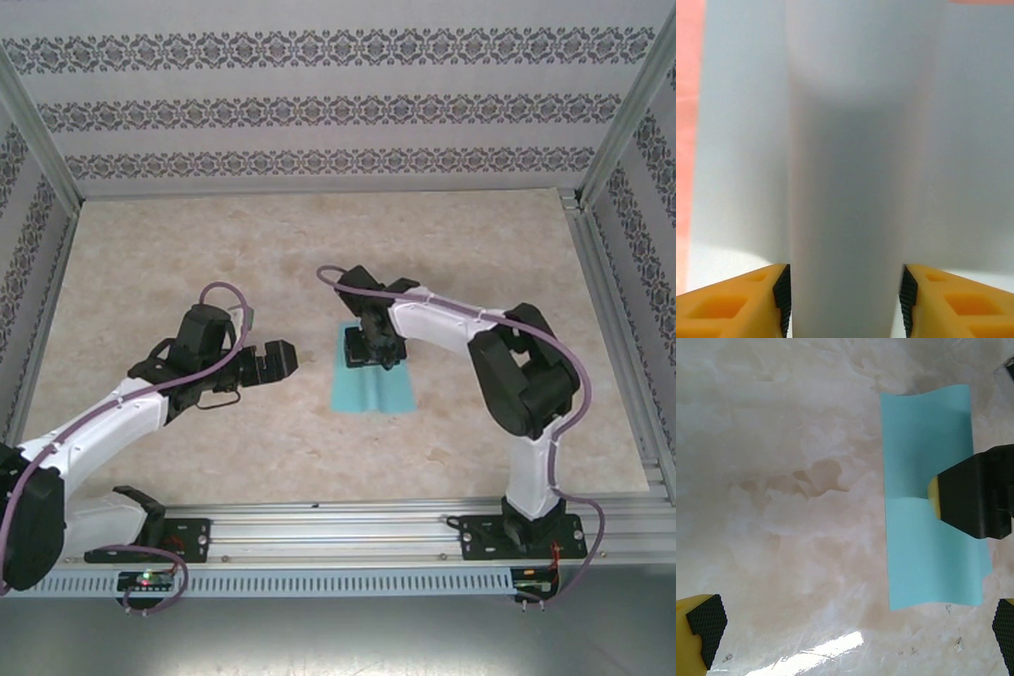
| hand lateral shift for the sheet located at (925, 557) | Right 6 centimeters. |
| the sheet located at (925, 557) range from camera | 26 centimeters. |
